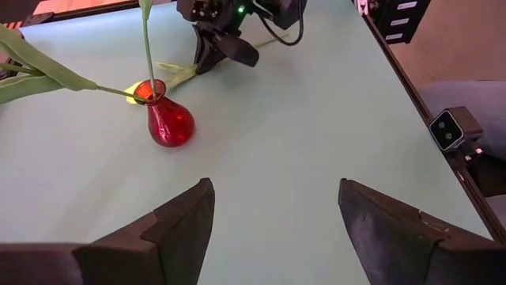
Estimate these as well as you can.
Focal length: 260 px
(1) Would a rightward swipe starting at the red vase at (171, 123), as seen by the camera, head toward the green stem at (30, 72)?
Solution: no
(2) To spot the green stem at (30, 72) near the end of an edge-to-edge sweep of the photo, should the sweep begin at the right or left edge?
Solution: right
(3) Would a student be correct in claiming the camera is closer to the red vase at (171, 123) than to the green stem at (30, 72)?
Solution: no
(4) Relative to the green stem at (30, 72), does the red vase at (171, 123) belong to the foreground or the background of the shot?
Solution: the background
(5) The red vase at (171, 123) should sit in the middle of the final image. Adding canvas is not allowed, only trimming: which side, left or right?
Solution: right
